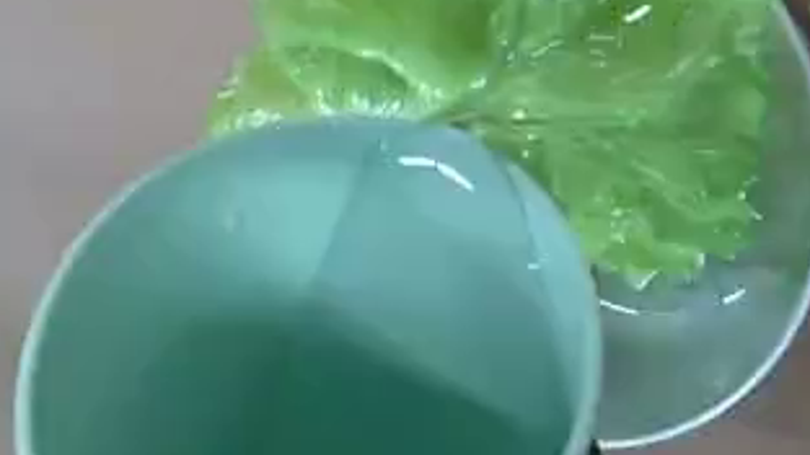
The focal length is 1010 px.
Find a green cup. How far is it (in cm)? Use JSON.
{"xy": [311, 420], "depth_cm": 16.8}
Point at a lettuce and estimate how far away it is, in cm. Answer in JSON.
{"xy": [549, 21], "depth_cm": 19.9}
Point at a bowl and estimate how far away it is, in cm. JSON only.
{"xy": [741, 316], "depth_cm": 19.1}
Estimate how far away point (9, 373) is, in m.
0.454
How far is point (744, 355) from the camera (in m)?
0.189
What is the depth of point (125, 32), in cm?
37.8
